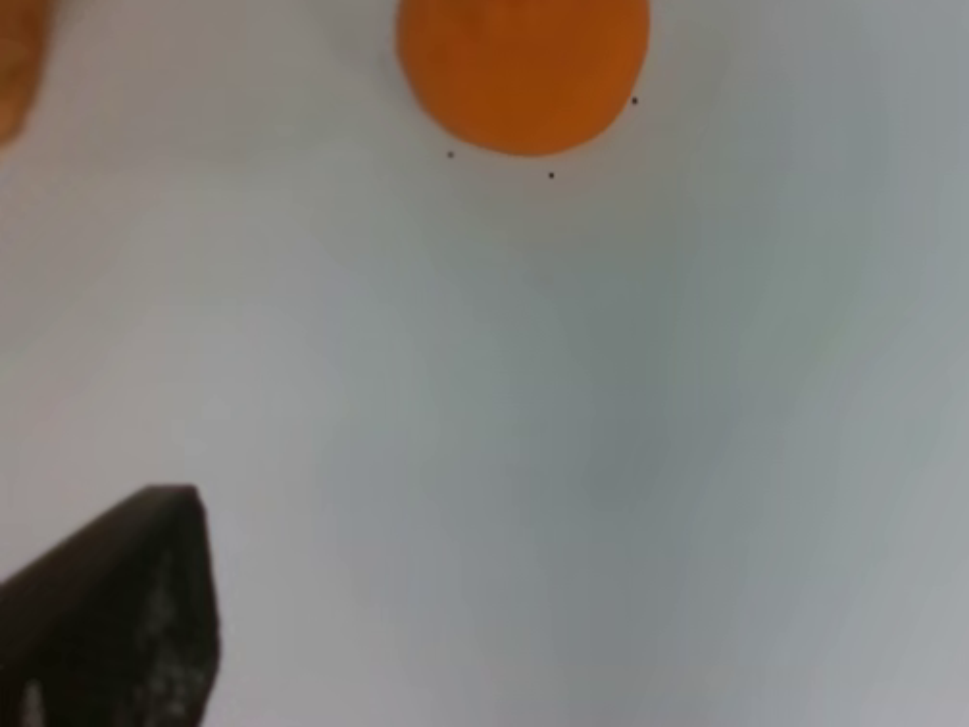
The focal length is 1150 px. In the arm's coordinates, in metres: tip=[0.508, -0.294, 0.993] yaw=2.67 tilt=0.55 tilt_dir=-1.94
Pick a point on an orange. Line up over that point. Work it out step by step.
Orange: pixel (523, 20)
Going straight down, the gripper lands at: (676, 492)
Error right in the picture ≈ -0.041 m
Error up in the picture ≈ 0.135 m
Picture right, in the arm's axes = (cos(yaw), sin(yaw)) = (cos(2.67), sin(2.67)) = (-0.891, 0.454)
Picture up, in the arm's axes = (-sin(yaw), cos(yaw)) = (-0.454, -0.891)
Move = error right × picture right + error up × picture up = -0.041 × (-0.891, 0.454) + 0.135 × (-0.454, -0.891) = (-0.025, -0.139) m
New position = tip + move = (0.508, -0.294) + (-0.025, -0.139) = (0.483, -0.433) m
Distance to move = √((-0.025)² + (-0.139)²) = 0.141 m
Lined up before the move (within 0.02 m)? 0.141 ≥ 0.02, so no
